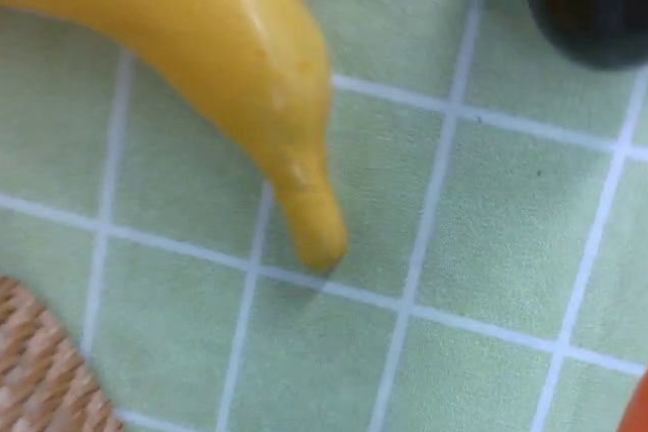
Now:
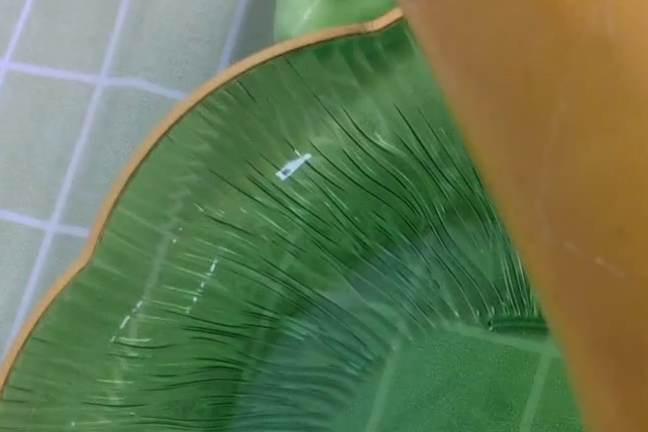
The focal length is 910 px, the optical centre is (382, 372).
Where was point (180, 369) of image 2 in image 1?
out of view
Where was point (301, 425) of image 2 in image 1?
out of view
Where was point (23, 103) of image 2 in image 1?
out of view
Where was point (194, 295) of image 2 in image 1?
out of view
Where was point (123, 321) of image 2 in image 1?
out of view
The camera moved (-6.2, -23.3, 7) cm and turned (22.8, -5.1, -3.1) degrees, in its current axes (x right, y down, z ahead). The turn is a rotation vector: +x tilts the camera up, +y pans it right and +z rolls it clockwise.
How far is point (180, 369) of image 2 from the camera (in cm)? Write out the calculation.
Same point in image 1: out of view, so can't triangulate
Depth ~ 25.2 cm
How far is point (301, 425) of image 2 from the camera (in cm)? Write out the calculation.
Same point in image 1: out of view, so can't triangulate
Depth ~ 25.5 cm
